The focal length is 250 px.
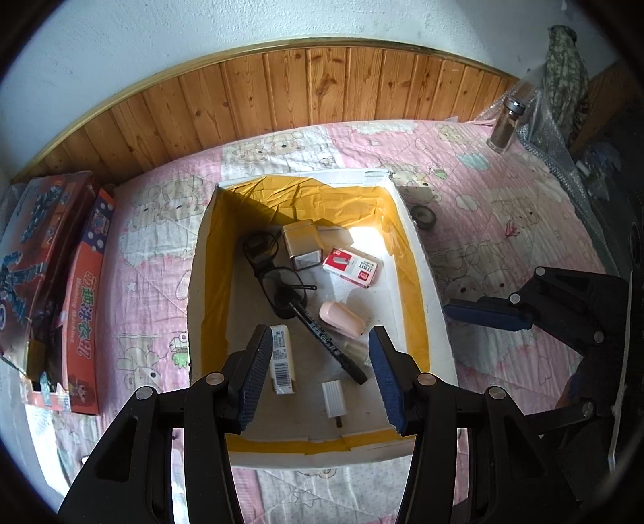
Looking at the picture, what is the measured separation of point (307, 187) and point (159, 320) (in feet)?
0.975

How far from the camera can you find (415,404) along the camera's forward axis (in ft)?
0.226

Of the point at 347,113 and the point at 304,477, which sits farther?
the point at 347,113

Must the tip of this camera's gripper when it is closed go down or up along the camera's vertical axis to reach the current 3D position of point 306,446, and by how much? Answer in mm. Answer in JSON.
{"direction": "down", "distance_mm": 148}

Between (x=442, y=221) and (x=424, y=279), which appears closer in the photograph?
(x=424, y=279)

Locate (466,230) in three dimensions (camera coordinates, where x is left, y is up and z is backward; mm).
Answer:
(-274, 67, -398)

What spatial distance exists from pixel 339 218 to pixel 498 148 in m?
0.617

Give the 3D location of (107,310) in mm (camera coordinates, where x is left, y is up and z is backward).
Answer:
(384, -79, -323)

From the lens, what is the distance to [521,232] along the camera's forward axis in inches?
15.75

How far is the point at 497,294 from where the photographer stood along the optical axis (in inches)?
13.25

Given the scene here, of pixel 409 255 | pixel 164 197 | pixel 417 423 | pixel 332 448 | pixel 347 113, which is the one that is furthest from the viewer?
pixel 347 113

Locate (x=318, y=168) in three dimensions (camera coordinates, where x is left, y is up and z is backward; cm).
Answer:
(-0.1, 19.7, -46.9)

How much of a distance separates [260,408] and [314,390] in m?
0.072

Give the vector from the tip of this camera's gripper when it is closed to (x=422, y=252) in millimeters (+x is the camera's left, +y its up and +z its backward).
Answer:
(-103, 49, -101)

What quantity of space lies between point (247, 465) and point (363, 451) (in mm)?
95

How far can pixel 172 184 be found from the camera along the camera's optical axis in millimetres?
464

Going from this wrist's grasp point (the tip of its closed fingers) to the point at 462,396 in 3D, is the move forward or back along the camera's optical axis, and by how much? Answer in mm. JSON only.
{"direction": "back", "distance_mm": 62}

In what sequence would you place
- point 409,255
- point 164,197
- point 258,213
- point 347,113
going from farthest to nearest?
point 347,113
point 164,197
point 258,213
point 409,255

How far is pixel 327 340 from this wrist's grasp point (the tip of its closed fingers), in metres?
0.168

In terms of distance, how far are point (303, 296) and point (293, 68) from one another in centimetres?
48.4

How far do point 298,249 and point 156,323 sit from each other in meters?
0.250

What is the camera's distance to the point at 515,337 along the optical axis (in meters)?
0.299

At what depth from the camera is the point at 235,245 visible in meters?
0.362

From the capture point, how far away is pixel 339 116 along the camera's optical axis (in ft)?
1.834

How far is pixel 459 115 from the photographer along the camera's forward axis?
1.984ft

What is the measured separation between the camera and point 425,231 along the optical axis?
1.299 ft

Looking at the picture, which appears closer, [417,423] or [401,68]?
[417,423]
